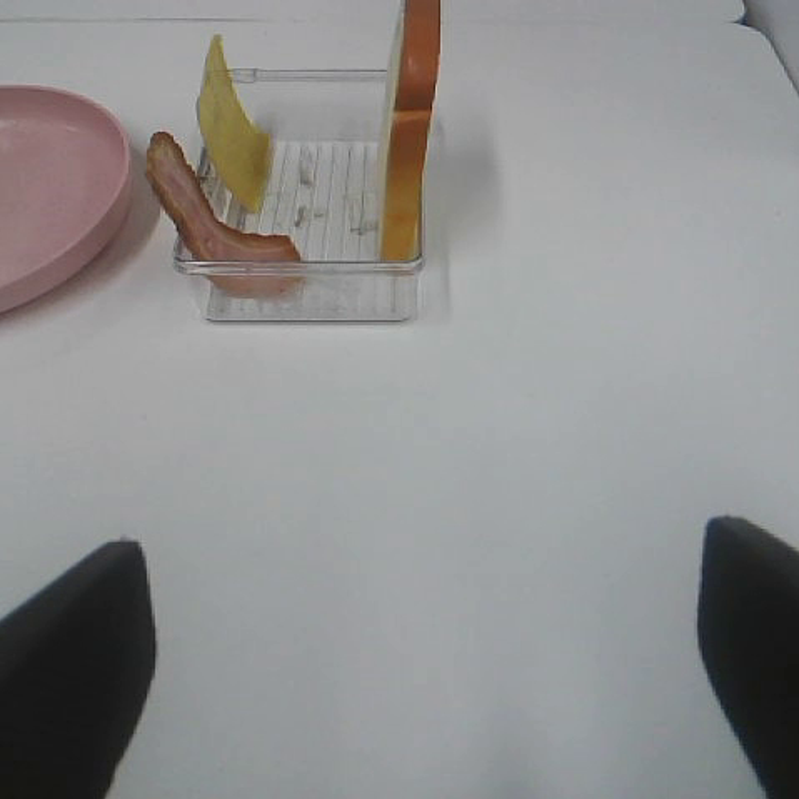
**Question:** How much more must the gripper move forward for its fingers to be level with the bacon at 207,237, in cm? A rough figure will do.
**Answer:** 35cm

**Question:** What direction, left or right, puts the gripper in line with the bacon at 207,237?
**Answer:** left

